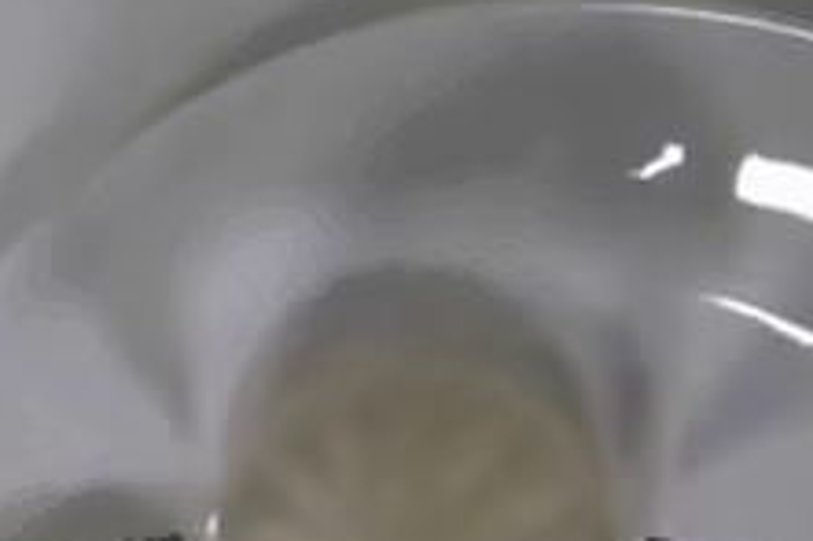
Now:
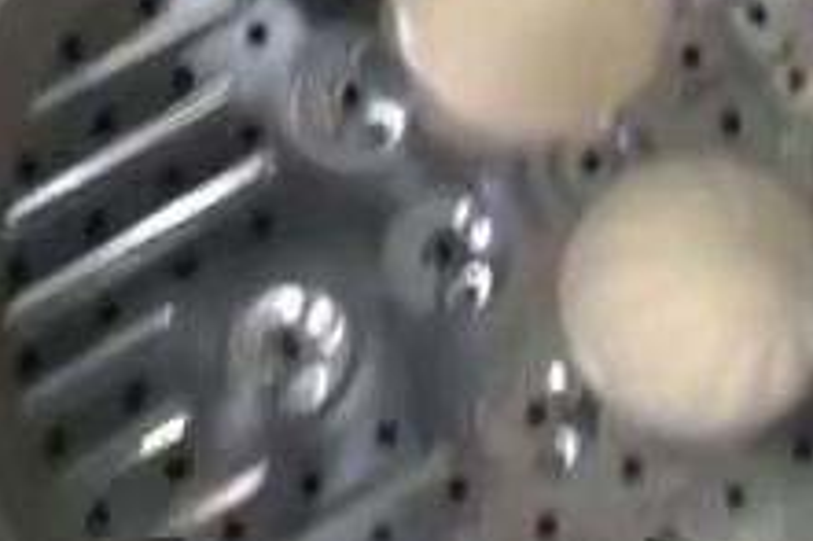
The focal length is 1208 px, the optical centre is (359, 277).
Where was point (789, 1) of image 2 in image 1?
out of view
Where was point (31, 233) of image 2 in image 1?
out of view
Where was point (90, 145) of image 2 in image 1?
out of view
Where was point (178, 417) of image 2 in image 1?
out of view
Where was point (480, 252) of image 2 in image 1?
out of view
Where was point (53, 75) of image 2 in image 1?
out of view
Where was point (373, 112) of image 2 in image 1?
out of view
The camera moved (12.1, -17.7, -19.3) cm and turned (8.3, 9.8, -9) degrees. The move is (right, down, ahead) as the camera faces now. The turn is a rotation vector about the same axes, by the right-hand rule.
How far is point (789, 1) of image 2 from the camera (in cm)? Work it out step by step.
Same point in image 1: out of view, so can't triangulate
Depth: about 36.0 cm
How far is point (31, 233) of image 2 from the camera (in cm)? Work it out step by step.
Same point in image 1: out of view, so can't triangulate
Depth: about 32.8 cm
